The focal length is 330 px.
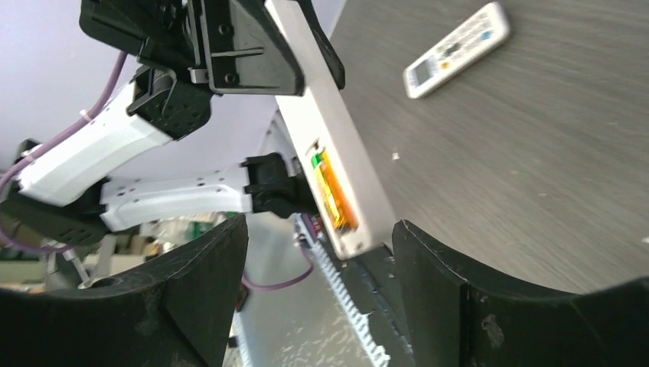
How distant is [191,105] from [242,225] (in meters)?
0.228

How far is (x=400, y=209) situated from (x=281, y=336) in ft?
1.254

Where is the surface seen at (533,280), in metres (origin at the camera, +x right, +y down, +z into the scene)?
(0.192, 0.089, 0.305)

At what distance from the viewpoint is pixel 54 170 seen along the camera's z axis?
14.06 inches

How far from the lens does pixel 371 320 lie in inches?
18.04

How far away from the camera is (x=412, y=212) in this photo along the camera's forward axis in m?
0.432

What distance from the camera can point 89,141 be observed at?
0.342 metres

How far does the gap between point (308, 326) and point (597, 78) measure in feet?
1.718

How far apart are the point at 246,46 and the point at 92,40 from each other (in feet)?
1.769

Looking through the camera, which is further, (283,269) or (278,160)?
(283,269)

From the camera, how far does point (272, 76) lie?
18.1 centimetres

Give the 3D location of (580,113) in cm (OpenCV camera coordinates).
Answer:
(22.7, -6.4, 29.2)

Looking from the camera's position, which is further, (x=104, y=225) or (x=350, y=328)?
(x=350, y=328)

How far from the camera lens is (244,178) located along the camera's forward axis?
48.8 centimetres

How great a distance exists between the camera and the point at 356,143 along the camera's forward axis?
165mm

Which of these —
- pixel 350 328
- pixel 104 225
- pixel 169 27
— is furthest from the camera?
pixel 350 328

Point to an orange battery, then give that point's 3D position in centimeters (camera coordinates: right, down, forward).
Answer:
(336, 192), at (0.5, 0.4, 16.3)

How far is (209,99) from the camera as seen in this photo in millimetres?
320
